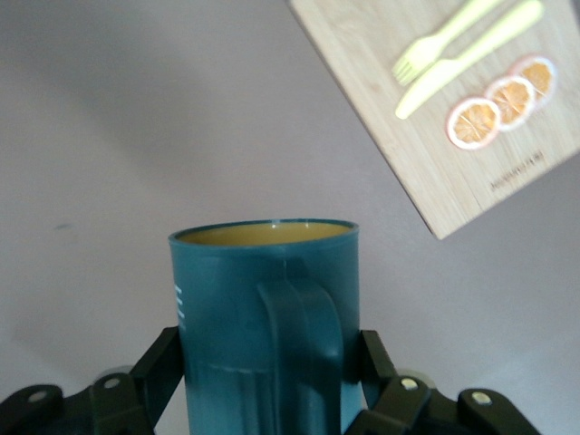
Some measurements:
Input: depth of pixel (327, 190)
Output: Looks like 42.9 cm.
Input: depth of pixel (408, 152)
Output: Looks like 40.3 cm.
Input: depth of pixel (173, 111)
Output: Looks like 38.1 cm.
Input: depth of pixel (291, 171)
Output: Looks like 41.6 cm.
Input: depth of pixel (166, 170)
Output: Looks like 40.3 cm.
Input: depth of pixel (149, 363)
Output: Looks like 12.2 cm.
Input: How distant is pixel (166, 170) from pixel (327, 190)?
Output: Roughly 19.1 cm.
